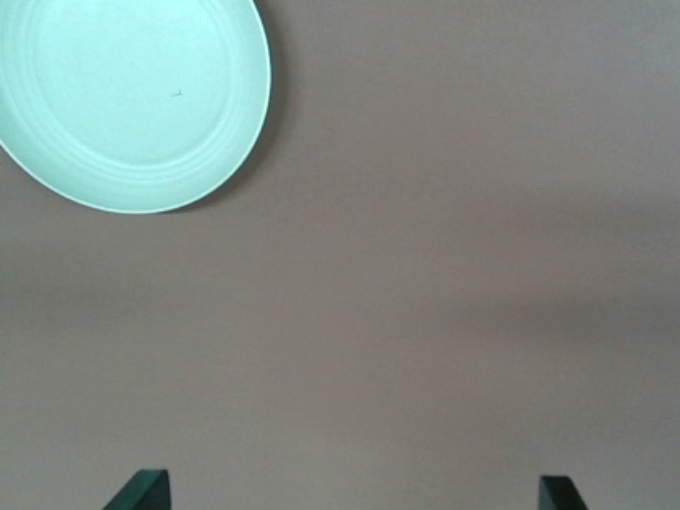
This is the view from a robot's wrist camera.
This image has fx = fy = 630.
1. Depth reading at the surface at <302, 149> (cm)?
51.5 centimetres
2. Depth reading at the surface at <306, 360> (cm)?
57.2 centimetres
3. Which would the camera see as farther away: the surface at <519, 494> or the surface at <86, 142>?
the surface at <519, 494>
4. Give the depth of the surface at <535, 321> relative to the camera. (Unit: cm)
54.6 centimetres
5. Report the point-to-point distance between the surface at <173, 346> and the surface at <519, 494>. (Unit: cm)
36.2 centimetres
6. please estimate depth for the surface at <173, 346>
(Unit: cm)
57.6 centimetres
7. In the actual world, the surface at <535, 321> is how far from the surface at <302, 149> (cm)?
25.3 centimetres
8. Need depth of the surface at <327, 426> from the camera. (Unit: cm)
59.1 centimetres
